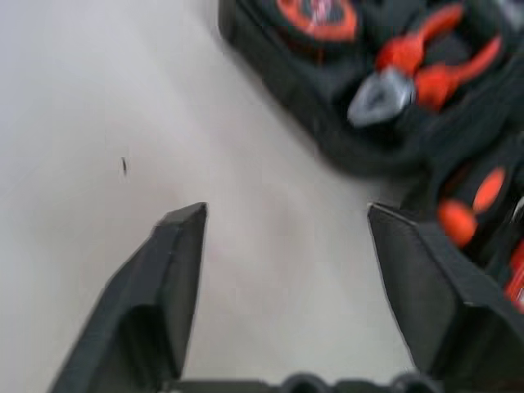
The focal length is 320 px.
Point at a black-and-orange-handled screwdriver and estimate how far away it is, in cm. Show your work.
Pixel: (476, 202)
Opposite edges: (468, 167), (504, 217)
Apparent span = √((504 − 468)² + (217 − 167)²) = 62 px
Real span ≈ 2.9 cm
Depth = focal length × real span / apparent span = 320 × 2.9 / 62 = 15.0 cm
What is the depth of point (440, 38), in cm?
18.6
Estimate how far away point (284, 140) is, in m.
0.16
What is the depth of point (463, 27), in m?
0.20
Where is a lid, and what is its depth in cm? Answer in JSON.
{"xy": [129, 350], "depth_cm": 6.4}
